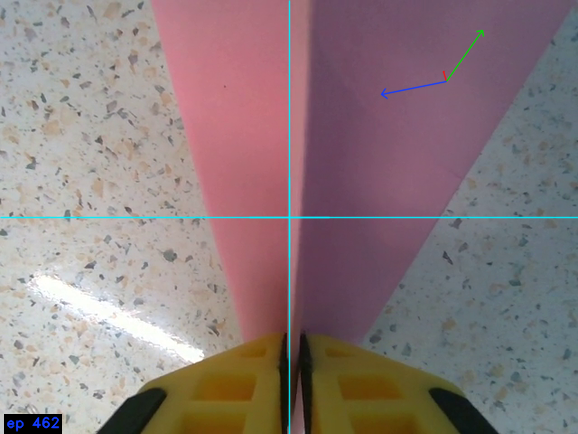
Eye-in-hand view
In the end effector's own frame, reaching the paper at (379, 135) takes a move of 0.02 m right, 0.05 m up and 0.03 m forward.
